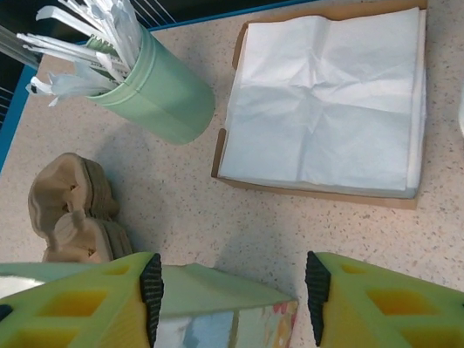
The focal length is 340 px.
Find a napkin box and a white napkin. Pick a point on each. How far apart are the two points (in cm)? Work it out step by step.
Napkin box: pixel (336, 12), depth ≈ 38.9 cm
White napkin: pixel (320, 104), depth ≈ 36.7 cm
Difference across the image ≈ 11.0 cm
Depth difference = 38.9 - 36.7 = 2.2 cm
Total distance = √(difference across the image² + depth difference²) = √(11.0² + 2.2²) = 11.2 cm
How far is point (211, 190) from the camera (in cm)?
44.8
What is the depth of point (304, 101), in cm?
37.7
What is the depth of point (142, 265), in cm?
8.1
